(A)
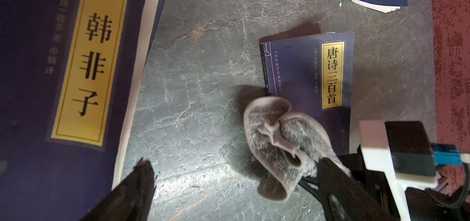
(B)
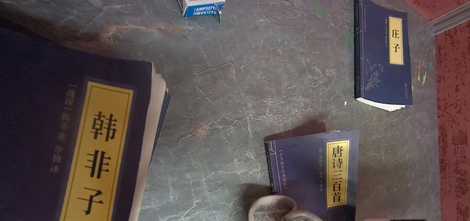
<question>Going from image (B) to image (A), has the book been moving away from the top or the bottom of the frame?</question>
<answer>the bottom</answer>
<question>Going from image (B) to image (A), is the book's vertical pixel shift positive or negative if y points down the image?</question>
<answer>negative</answer>
